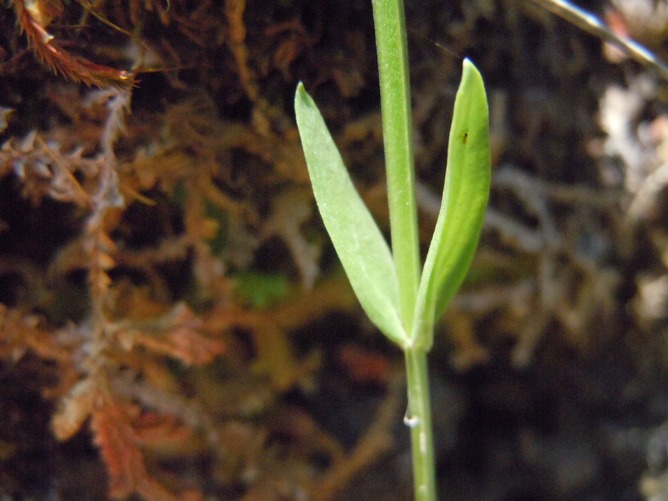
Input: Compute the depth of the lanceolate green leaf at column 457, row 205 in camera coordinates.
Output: Around 4.9 cm
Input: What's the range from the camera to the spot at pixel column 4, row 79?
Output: Around 5.8 cm
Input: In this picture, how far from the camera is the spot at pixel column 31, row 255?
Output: Around 6.6 cm
